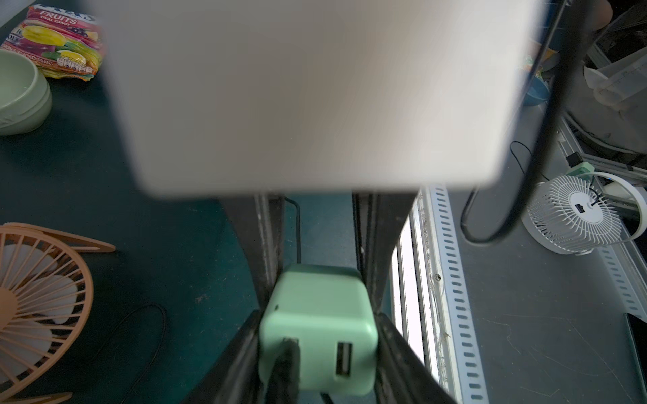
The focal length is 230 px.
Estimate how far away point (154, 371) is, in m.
0.24
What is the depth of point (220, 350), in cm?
26.2
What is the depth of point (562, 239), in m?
0.41
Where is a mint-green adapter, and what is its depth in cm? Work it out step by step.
Position in the image: (317, 312)
Endpoints: (260, 324), (377, 333)
Apparent size = √((377 - 260)² + (333 - 324)²) = 117 px
Physical size ≈ 4.0 cm
Depth = focal length × physical size / apparent size = 230 × 4.0 / 117 = 7.9 cm
